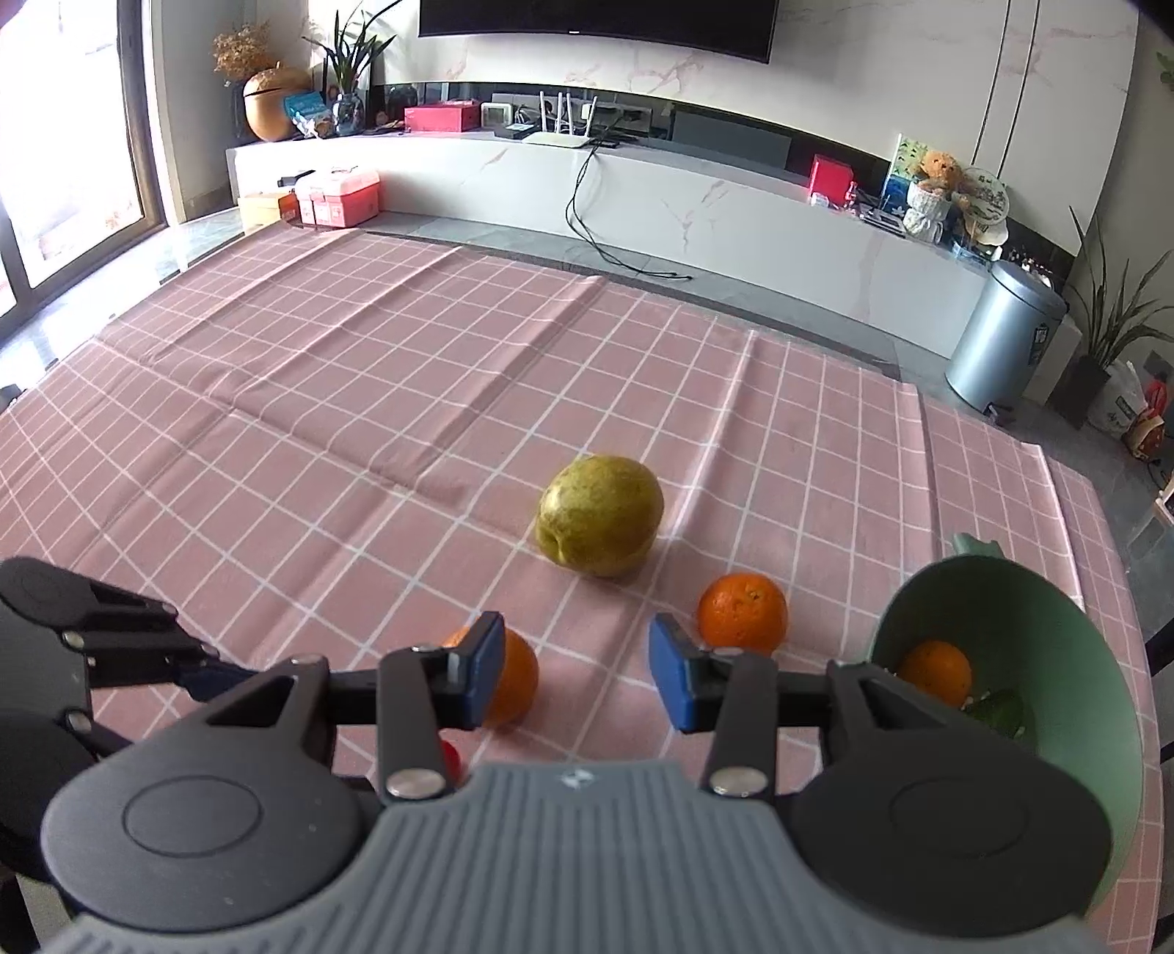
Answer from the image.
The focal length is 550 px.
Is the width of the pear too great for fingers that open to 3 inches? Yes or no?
No
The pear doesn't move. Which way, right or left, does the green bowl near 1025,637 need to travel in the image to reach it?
Left
